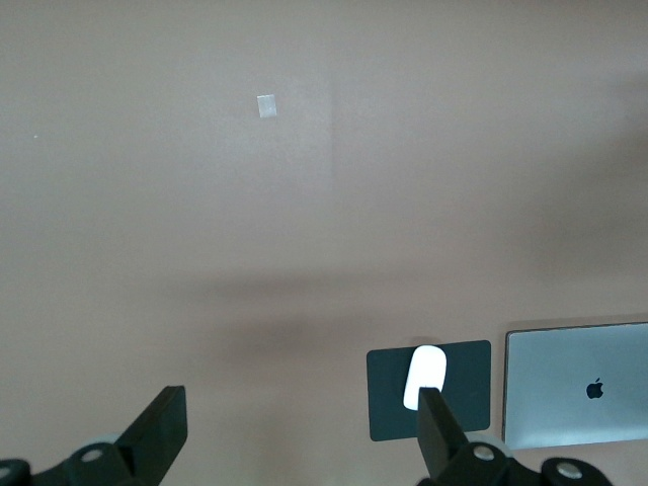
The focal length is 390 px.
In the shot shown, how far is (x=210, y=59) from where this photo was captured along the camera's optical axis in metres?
0.547

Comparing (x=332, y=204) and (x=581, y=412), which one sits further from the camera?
(x=581, y=412)

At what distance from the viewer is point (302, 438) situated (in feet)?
2.130

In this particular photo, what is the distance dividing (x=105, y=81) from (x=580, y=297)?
79.9 cm

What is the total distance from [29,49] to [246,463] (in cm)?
69.4

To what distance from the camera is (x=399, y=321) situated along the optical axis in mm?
629

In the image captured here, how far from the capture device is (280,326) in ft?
2.022

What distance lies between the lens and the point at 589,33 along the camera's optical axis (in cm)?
57.8

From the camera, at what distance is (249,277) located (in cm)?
60.1

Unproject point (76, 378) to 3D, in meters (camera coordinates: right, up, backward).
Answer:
(-0.391, -0.204, -0.606)

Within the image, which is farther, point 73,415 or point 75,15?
point 73,415

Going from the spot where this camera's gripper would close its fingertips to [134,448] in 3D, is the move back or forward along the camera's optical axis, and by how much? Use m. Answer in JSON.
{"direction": "back", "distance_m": 0.051}

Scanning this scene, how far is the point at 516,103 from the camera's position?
0.587 m

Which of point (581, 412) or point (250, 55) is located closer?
point (250, 55)

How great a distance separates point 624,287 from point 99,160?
2.776 ft

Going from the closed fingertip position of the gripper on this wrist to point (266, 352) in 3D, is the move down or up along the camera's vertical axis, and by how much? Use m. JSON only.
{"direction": "down", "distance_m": 0.105}

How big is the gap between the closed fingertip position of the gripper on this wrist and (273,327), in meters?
0.462

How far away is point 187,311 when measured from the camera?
23.70 inches

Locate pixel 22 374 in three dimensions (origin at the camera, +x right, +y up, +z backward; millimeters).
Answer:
(-469, -195, -599)

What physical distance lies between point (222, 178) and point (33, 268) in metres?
0.310

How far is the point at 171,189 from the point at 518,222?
1.750ft

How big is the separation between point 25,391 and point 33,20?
53.8 centimetres

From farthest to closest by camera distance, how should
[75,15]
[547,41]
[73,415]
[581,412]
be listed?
1. [581,412]
2. [73,415]
3. [547,41]
4. [75,15]

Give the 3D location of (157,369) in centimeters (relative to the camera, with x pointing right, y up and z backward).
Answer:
(-26.6, -19.1, -61.3)

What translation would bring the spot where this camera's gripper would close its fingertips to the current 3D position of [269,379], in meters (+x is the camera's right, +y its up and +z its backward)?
(-0.082, -0.149, -0.465)

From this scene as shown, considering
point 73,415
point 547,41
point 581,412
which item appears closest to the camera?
point 547,41

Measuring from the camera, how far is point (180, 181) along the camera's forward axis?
0.571 metres
